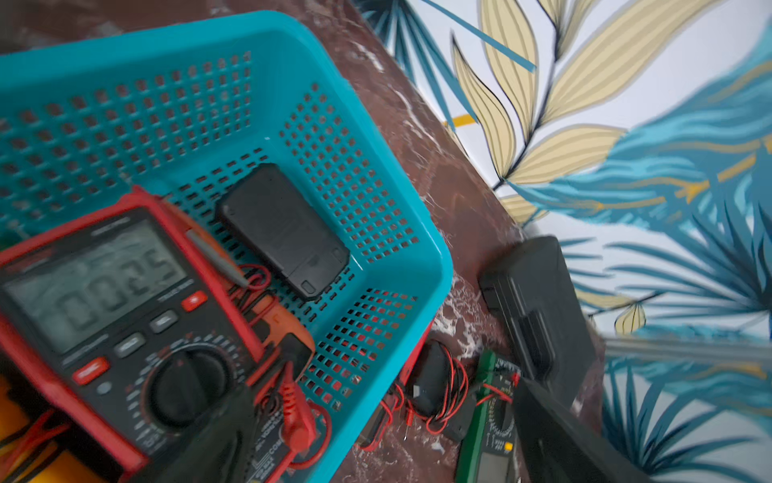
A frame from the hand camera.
How long is a straight line from the fingertips to the red multimeter at (105, 312), in centimeters? Tell me briefly.
=> Around 14 cm, I'd say.
